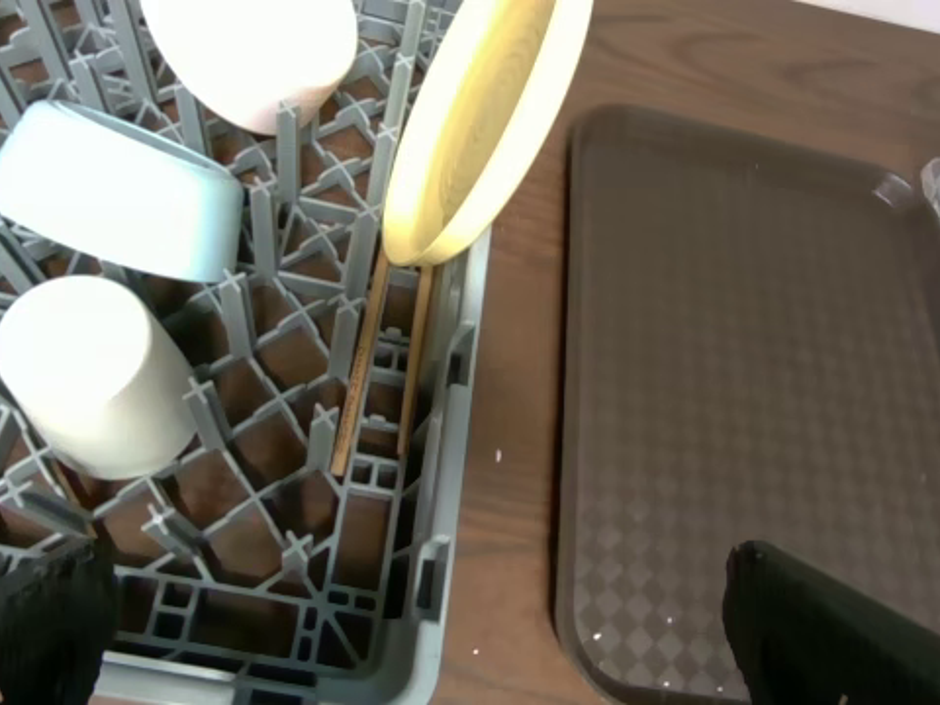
Prompt: What is the Euclidean distance from the gripper fingertips to the yellow plate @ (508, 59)?
Response: The gap is 31.1 centimeters.

